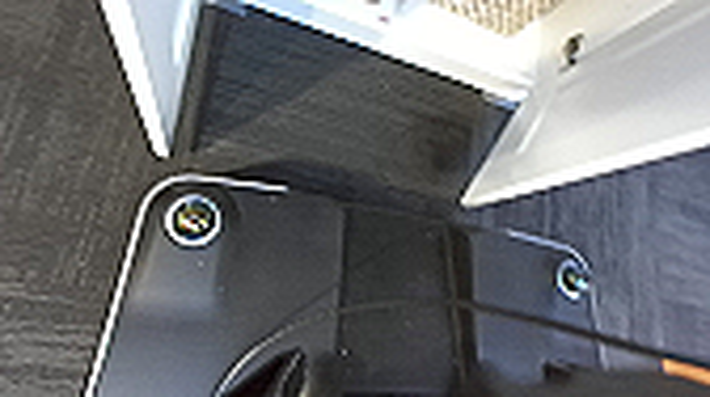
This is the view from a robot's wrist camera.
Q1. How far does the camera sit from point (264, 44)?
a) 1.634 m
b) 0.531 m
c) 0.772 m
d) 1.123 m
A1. c

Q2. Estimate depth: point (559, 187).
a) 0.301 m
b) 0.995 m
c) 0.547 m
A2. b

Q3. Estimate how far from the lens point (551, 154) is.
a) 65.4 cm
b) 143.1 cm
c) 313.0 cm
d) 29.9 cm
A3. a

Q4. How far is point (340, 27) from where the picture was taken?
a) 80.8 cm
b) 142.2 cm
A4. a

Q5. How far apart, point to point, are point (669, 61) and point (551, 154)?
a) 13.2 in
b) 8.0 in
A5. b

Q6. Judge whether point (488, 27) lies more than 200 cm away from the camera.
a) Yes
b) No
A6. b

